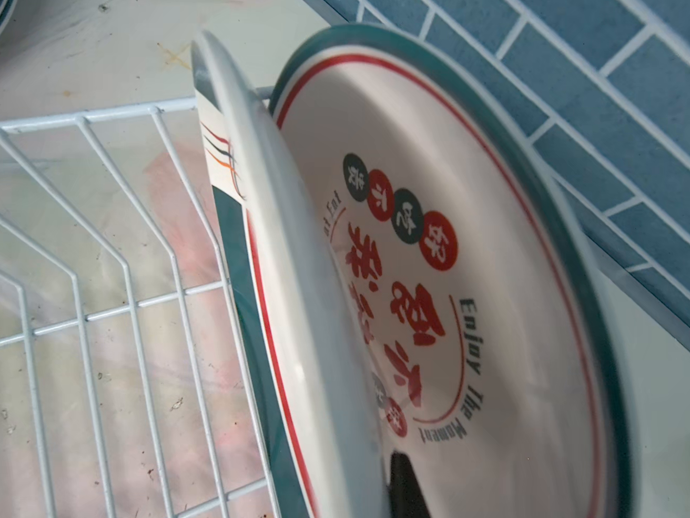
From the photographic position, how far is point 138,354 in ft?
0.753

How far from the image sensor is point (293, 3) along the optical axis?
317mm

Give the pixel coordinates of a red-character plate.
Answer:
(461,295)

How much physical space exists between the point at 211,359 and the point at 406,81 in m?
0.205

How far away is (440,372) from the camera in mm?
124

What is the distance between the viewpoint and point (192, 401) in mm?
228

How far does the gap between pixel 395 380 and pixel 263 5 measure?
1.015 feet

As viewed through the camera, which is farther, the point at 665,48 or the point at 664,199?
the point at 664,199

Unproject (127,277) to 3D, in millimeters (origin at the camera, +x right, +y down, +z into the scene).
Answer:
(-139, 12, 241)

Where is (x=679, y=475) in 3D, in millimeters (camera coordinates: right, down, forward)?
(272, 164, 261)

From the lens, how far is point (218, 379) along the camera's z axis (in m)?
0.232

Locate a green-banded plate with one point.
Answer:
[286,267]

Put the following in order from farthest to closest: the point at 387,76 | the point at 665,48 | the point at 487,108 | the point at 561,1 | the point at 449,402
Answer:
the point at 561,1 > the point at 665,48 > the point at 449,402 > the point at 387,76 > the point at 487,108

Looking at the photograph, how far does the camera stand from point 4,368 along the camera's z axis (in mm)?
221

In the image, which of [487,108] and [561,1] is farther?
[561,1]

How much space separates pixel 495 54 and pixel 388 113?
228 mm

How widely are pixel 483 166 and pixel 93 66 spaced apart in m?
0.309

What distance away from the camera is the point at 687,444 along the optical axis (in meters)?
0.268

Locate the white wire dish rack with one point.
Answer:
(23, 289)

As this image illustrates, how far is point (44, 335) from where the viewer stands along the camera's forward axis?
0.747 ft
